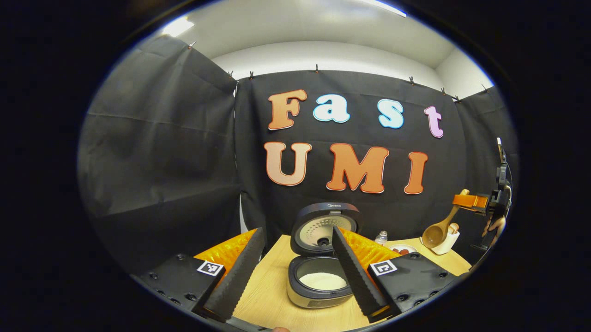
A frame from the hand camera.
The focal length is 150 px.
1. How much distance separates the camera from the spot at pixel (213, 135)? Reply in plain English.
Looking through the camera, the spot at pixel (213, 135) is about 732 millimetres away.
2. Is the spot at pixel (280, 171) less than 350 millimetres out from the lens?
No
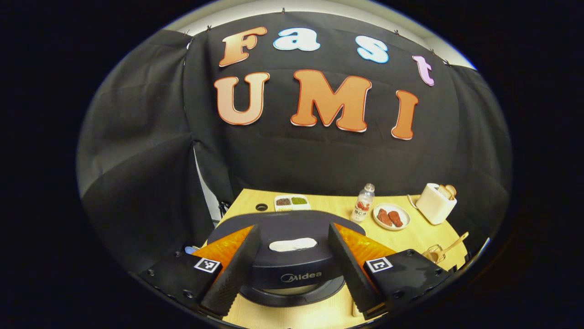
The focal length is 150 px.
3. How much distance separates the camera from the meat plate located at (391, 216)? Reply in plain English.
Looking through the camera, the meat plate located at (391, 216) is about 493 millimetres away.
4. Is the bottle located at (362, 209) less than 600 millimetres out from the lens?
Yes
